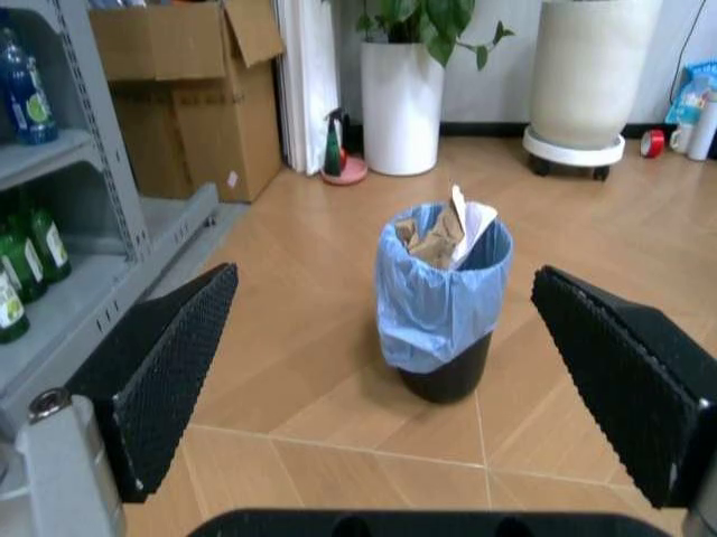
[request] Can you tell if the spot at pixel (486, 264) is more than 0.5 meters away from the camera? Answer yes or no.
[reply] yes
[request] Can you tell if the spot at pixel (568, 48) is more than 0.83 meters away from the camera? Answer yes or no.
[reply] yes
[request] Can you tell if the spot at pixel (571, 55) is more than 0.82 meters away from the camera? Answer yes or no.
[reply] yes
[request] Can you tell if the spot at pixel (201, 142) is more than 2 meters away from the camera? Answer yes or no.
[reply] no
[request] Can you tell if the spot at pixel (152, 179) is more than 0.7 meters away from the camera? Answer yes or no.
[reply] yes
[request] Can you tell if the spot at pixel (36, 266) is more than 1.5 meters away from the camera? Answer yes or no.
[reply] no
